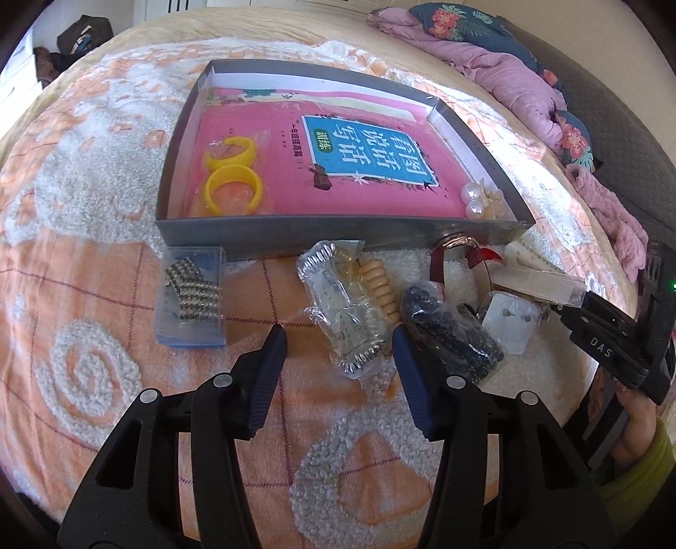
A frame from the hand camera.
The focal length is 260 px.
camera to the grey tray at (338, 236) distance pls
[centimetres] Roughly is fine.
14 cm.

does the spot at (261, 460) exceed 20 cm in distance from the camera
No.

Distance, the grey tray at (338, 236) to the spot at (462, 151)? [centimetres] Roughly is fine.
25 cm.

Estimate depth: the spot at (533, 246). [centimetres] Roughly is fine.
24 cm.

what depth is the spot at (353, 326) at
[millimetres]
117 mm.

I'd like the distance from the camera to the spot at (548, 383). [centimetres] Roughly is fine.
15 cm.

